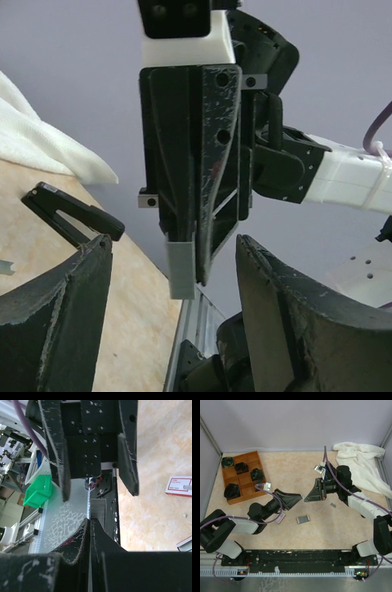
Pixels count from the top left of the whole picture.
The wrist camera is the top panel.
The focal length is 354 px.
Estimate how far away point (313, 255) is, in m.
0.76
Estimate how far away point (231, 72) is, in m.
0.20
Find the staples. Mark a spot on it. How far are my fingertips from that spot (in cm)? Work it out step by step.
Where the fingertips would meet: pixel (172, 241), depth ≈ 14.9 cm
Staples: pixel (181, 274), depth ≈ 16.9 cm
Ahead = object depth - fingertip depth = 16.9 - 14.9 = 2.0 cm
Right of the fingertips ≈ 0.4 cm
Down from the fingertips ≈ 1.8 cm
Total distance = √(ahead² + right² + down²) = √(2.0² + 0.4² + 1.8²) = 2.7 cm
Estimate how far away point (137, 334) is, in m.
0.51
